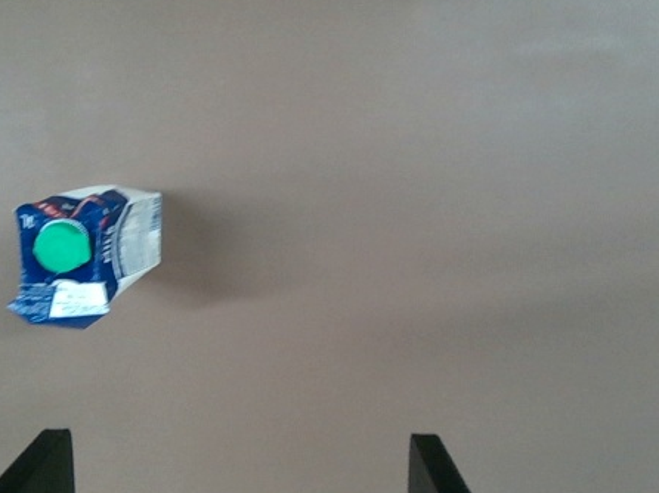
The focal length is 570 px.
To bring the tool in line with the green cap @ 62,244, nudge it left.
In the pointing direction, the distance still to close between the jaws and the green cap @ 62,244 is 21cm.
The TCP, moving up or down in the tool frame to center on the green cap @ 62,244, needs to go 3cm up.
